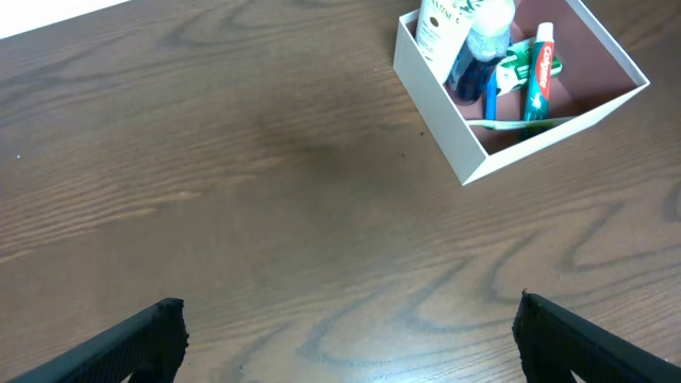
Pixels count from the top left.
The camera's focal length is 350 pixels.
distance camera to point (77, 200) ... 443 mm
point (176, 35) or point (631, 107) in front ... Point (631, 107)
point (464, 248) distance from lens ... 398 mm
